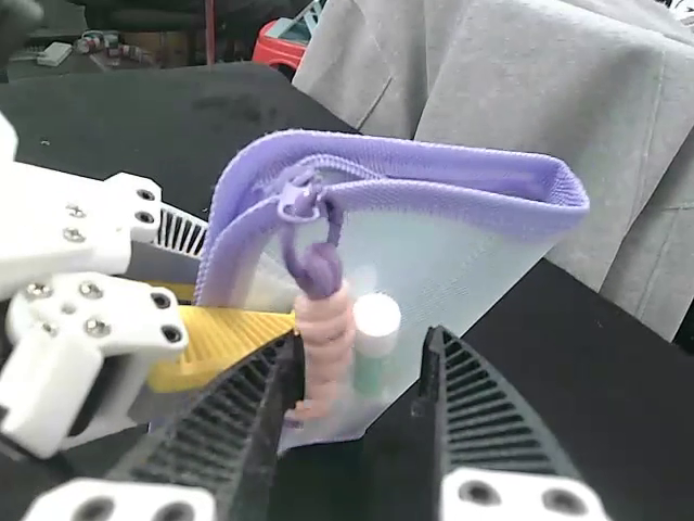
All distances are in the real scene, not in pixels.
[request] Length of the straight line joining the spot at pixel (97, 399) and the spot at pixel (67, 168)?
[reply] Roughly 38.2 centimetres
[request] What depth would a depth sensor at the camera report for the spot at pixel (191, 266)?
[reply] Roughly 16.3 centimetres
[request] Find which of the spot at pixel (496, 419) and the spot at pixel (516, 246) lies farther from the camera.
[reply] The spot at pixel (516, 246)
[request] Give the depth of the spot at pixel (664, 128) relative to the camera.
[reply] Roughly 45.0 centimetres
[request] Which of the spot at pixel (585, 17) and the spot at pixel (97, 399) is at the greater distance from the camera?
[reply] The spot at pixel (585, 17)
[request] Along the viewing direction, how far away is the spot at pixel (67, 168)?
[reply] Roughly 43.3 centimetres
